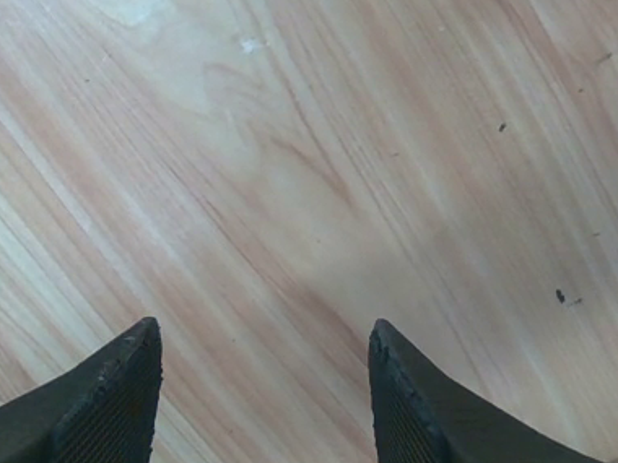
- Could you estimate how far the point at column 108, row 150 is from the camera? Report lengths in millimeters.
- 199 millimeters
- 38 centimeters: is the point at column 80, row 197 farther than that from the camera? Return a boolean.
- false
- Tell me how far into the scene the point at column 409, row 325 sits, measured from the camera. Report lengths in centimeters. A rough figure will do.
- 21 centimeters
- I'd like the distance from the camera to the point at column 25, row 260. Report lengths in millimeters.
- 208 millimeters
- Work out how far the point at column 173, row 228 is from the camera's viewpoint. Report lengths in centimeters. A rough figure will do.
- 20 centimeters
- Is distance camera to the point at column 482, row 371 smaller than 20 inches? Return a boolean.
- true
